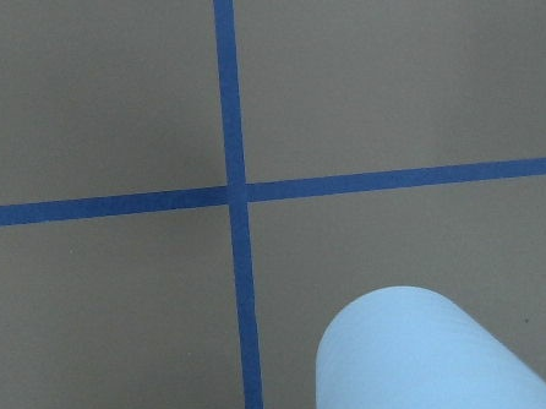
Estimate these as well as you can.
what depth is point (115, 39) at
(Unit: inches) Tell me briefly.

I'd say 11.1 inches.

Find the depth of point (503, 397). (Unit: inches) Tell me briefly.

That's 5.1 inches.

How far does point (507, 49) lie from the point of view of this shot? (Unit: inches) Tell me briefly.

Looks like 12.5 inches.

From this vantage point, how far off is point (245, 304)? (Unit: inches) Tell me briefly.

Depth: 12.2 inches.

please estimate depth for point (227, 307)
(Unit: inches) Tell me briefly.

The depth is 12.1 inches.

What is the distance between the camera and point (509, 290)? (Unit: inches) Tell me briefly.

I'd estimate 13.2 inches.

